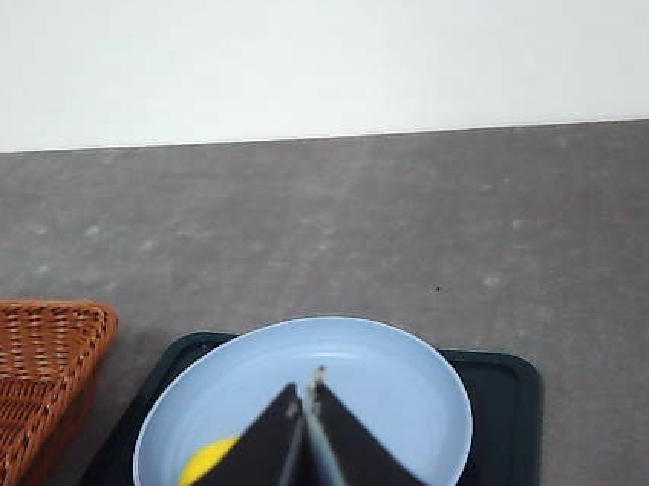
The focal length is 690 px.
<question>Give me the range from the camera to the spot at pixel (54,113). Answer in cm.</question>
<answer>88.6</answer>
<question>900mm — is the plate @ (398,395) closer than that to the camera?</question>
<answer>Yes.</answer>
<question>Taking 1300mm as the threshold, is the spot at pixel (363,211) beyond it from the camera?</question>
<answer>No.</answer>
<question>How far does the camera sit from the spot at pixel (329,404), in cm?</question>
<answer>11.7</answer>
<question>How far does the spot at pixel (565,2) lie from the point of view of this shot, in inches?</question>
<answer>26.6</answer>
